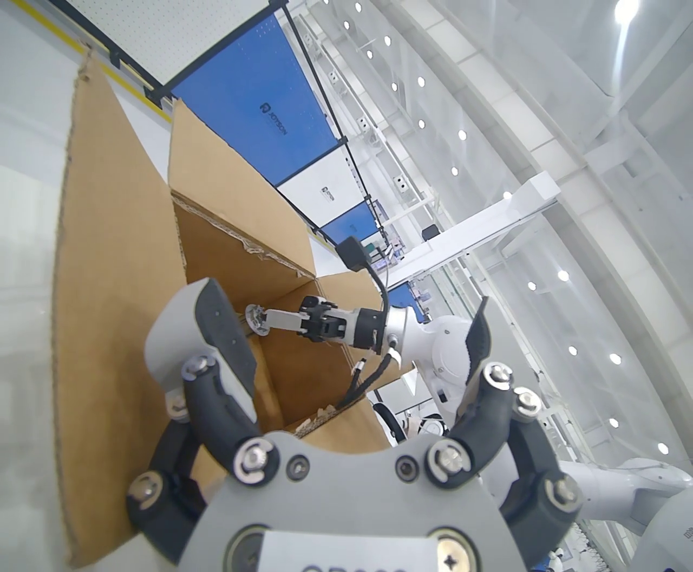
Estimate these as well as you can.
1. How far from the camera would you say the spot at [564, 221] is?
Maybe 4.54 metres.
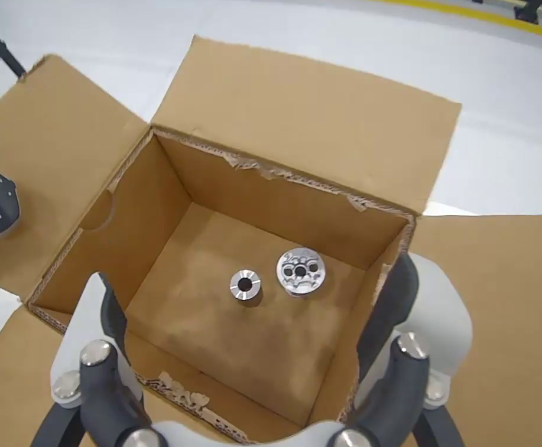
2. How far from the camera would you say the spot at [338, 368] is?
Maybe 0.29 metres.
